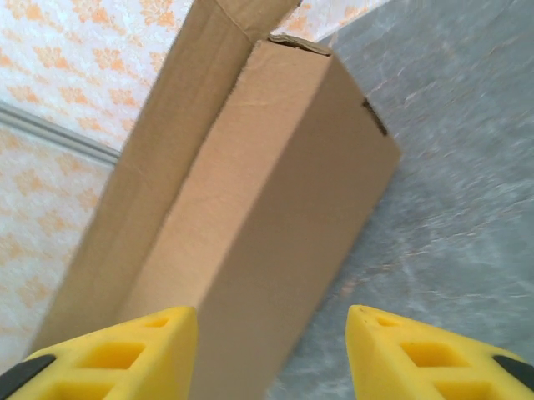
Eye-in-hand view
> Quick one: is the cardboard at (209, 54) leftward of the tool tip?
yes
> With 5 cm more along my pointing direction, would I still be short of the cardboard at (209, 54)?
yes
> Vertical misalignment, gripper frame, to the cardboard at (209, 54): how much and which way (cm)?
up by 6.5 cm
